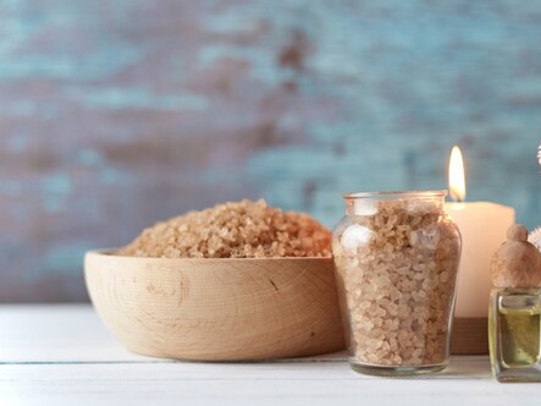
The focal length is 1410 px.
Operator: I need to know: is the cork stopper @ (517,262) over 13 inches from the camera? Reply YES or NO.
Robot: YES.
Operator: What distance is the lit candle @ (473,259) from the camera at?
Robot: Around 31.7 inches.
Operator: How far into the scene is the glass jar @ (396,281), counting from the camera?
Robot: Around 28.8 inches.
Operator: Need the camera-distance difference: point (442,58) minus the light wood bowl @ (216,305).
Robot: Around 12.4 inches.
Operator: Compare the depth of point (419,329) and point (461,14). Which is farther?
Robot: Point (461,14).
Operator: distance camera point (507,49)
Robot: Around 42.7 inches.
